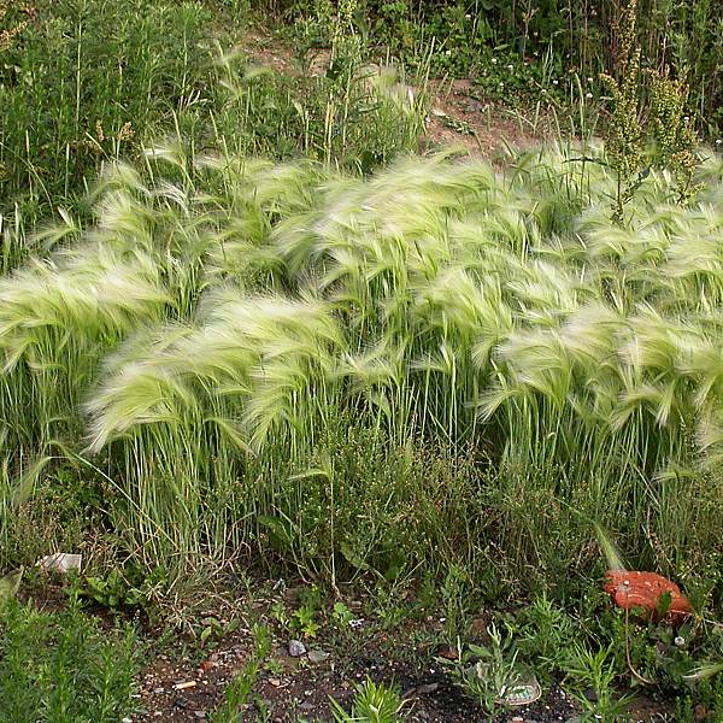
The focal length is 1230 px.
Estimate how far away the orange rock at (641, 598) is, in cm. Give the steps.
Endpoints: (604, 588), (688, 599)
Actual size ~ 19.4 cm
Size in pixels = sqrt((688 - 604)**2 + (599 - 588)**2) = 85 px
Distance from the camera = focal length * actual size / size in pixels = 1230 * 19.4 / 85 = 280.7 cm
